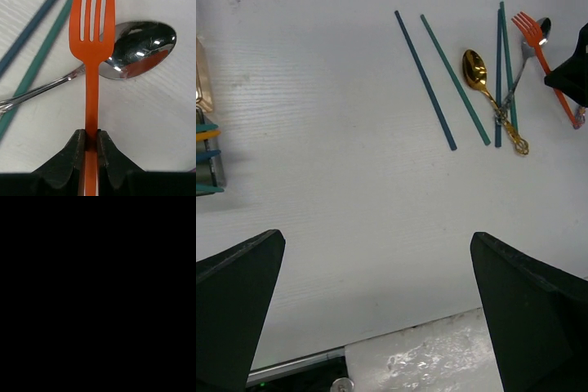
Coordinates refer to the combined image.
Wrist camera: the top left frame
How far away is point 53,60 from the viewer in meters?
0.149

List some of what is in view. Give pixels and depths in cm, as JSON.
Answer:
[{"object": "orange fork", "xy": [91, 50], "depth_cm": 11.8}, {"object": "silver spoon", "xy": [139, 57], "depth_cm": 13.4}]

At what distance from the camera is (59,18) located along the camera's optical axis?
0.463 feet

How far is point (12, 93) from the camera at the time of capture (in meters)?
0.152

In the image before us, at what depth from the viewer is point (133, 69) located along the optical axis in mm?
138

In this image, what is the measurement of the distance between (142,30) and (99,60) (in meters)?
0.032

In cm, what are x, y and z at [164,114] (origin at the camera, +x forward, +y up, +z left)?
(16.8, -1.2, -4.8)

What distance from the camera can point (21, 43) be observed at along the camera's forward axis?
143mm

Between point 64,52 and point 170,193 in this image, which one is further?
point 64,52

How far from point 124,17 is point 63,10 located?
0.124ft

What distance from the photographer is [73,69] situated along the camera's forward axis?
15.1cm

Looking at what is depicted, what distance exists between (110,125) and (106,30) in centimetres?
7.3

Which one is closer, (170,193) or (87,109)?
(170,193)

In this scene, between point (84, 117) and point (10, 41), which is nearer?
point (10, 41)

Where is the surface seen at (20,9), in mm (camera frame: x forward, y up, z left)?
(138, 53, 46)

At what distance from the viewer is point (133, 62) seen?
0.136m

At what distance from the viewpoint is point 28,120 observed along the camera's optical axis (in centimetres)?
15.9

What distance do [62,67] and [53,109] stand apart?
0.030 meters
